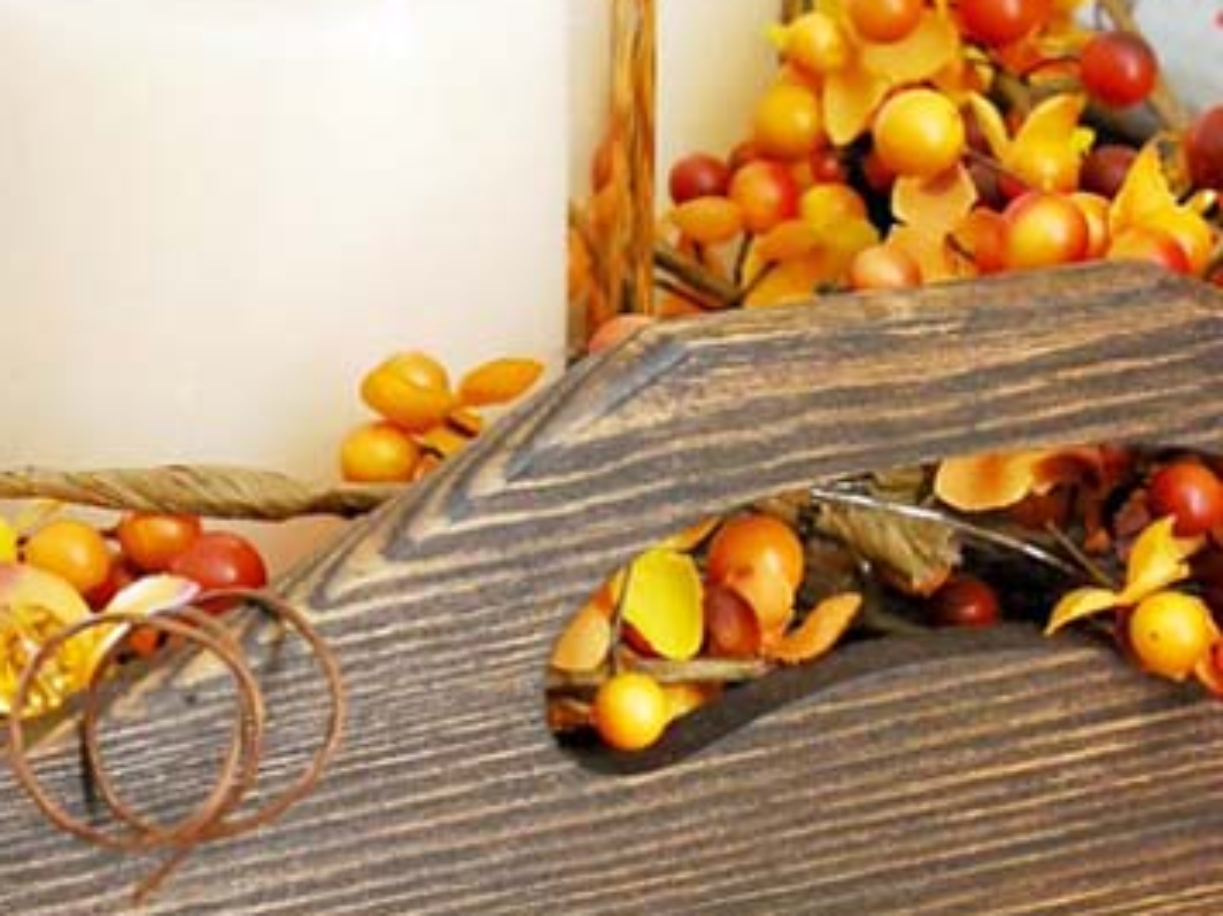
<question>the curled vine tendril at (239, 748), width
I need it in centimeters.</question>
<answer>3.8 cm, roughly.</answer>
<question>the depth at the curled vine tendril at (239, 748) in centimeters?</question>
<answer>Estimated at 71.6 cm.</answer>
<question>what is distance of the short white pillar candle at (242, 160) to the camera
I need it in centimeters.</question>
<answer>76.1 cm, roughly.</answer>
